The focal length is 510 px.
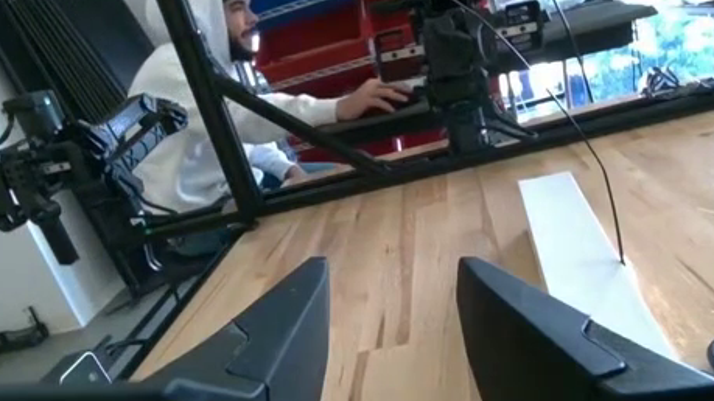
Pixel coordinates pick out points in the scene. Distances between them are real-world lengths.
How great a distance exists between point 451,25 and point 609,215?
0.256 meters

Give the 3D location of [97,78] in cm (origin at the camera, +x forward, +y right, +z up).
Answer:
(228.5, -119.0, 55.9)

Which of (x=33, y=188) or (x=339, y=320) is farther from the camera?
(x=33, y=188)

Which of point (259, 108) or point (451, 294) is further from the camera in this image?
point (259, 108)

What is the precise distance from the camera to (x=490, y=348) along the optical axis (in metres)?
0.088

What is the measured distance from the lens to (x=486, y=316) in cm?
9.0

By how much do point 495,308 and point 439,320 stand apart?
0.344m

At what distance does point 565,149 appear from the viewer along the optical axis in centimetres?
69.1

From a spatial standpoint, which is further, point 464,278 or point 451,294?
point 451,294

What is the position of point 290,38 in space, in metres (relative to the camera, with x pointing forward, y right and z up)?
(2.446, -0.326, 0.790)

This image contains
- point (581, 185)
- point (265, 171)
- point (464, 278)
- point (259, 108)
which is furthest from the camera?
point (265, 171)

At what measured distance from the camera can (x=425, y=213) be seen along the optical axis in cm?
63.5

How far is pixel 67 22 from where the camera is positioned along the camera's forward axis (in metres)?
2.208

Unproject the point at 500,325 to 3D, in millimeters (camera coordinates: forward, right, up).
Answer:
(84, 24, -21)

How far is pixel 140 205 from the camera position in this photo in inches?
34.13

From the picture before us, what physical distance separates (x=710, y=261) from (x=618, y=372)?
0.400 metres

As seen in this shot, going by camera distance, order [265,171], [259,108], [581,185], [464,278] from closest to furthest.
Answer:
[464,278] < [581,185] < [259,108] < [265,171]

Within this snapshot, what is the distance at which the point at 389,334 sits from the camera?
0.418 meters

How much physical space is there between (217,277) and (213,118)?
9.68 inches

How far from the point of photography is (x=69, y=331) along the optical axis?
2.463m

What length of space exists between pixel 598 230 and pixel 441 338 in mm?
194

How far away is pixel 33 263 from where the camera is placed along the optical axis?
2343mm

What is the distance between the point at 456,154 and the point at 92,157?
1.780 ft
